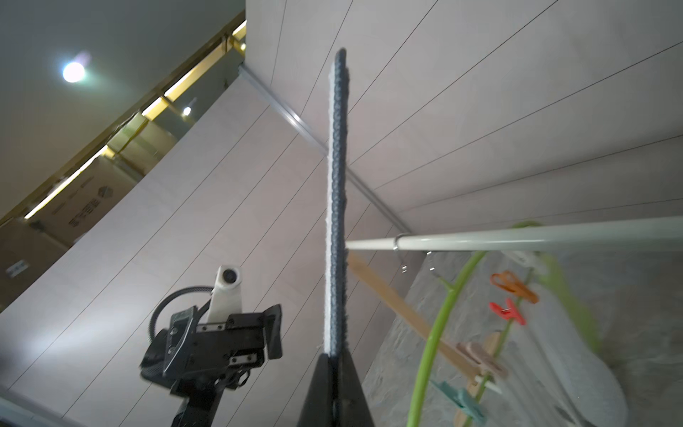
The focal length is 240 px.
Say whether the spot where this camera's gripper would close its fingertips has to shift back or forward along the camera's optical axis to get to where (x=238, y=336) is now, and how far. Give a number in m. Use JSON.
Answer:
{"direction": "forward", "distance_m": 0.258}

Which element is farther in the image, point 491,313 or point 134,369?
point 134,369

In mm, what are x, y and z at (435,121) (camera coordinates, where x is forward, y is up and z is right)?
(562, 229, 247)

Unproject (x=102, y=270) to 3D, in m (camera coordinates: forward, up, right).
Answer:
(0.679, -0.115, -0.648)

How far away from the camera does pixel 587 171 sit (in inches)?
17.29

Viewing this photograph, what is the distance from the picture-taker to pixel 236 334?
35.4 cm

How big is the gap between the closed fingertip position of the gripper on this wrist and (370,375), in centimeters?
84.3

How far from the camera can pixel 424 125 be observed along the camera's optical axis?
58.9 cm

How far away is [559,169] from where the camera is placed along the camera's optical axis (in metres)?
0.467

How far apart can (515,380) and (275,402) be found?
0.737m

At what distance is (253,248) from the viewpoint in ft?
2.695

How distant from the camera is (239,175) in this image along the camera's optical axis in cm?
82.3

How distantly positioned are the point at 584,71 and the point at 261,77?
83.7cm

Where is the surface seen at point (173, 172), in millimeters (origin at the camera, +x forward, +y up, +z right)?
(758, 161, -497)

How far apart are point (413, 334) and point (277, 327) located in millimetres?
602

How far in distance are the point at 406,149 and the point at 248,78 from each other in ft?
1.998

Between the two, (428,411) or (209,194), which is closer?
(428,411)

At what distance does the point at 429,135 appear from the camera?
1.971 ft

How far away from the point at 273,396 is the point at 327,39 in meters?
0.986

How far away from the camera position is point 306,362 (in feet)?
2.754

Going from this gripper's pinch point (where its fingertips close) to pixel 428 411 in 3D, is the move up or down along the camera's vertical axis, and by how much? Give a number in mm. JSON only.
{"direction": "down", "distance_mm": 378}

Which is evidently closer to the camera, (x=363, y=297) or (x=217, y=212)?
(x=217, y=212)

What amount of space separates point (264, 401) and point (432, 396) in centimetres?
52.6

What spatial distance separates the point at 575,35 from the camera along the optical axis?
0.327m

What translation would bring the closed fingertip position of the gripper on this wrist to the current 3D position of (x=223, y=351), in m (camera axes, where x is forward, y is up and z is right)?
(0.237, -0.111, -0.150)
